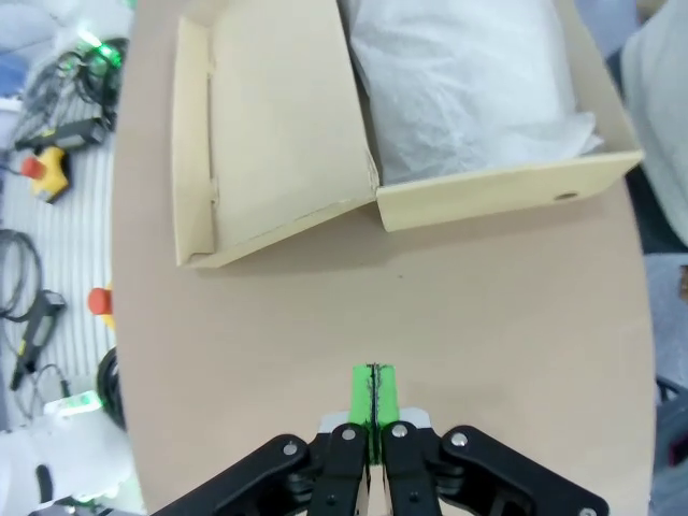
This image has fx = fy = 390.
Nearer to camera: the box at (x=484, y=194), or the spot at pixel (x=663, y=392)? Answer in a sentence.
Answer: Comparing the box at (x=484, y=194) and the spot at pixel (x=663, y=392), the smaller distance from the camera belongs to the box at (x=484, y=194).
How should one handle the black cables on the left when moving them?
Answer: Coil them loosely, avoiding sharp bends
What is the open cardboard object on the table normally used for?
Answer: Storing or shipping items
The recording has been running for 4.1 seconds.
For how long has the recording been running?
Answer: 4.1 seconds
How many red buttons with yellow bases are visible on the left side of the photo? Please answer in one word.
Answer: Two
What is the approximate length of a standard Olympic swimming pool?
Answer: 50 metres
